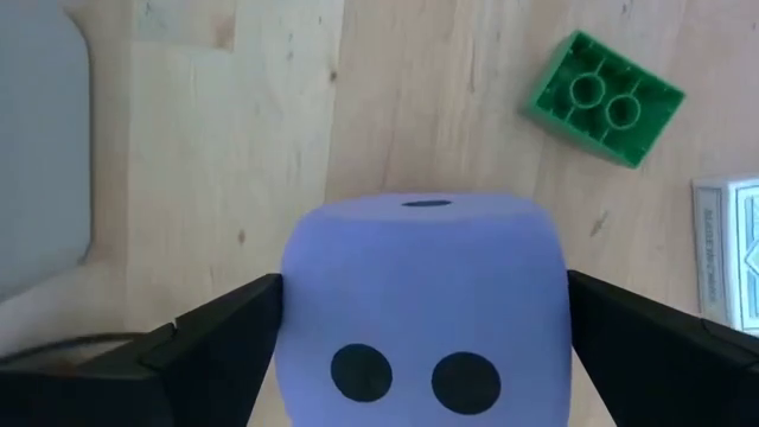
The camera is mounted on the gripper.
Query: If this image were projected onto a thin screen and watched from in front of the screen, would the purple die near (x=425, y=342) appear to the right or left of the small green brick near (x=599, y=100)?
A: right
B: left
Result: B
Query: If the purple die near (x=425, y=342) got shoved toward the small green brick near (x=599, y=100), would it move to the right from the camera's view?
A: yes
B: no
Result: A
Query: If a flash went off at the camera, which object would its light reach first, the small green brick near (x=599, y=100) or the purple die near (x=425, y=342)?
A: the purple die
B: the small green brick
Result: A
